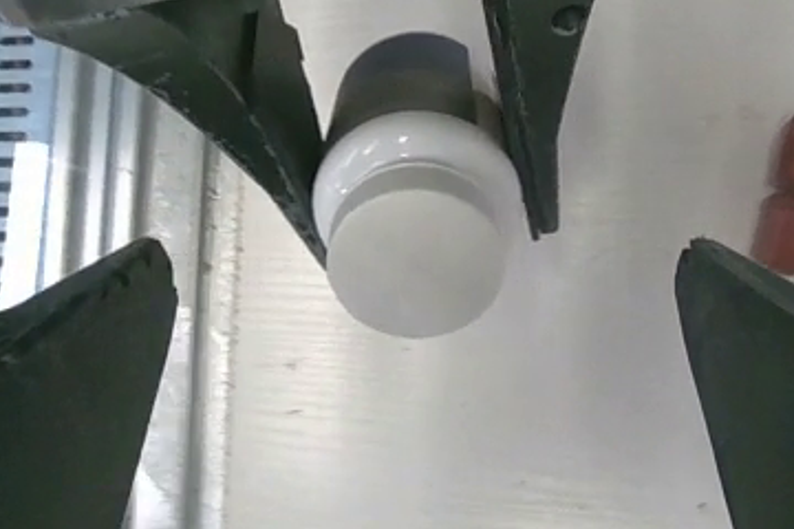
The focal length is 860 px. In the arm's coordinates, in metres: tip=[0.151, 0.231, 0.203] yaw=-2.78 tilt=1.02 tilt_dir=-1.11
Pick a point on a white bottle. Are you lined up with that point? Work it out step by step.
White bottle: at (420, 217)
Where the gripper would land, going straight down: (452, 260)
Error right in the picture ≈ -0.006 m
Error up in the picture ≈ 0.010 m
Picture right, in the arm's axes = (cos(yaw), sin(yaw)) = (cos(-2.78), sin(-2.78)) = (-0.935, -0.354)
Picture up, in the arm's axes = (-sin(yaw), cos(yaw)) = (0.354, -0.935)
Move = error right * picture right + error up * picture up = -0.006 * (-0.935, -0.354) + 0.010 * (0.354, -0.935) = (0.009, -0.007) m
Goal = tip + move = (0.151, 0.231) + (0.009, -0.007) = (0.160, 0.224) m
Length of the move = sqrt(0.009^2 + (-0.007)^2) = 0.011 m
Lined up (within 0.02 m)? 0.011 < 0.02, so yes
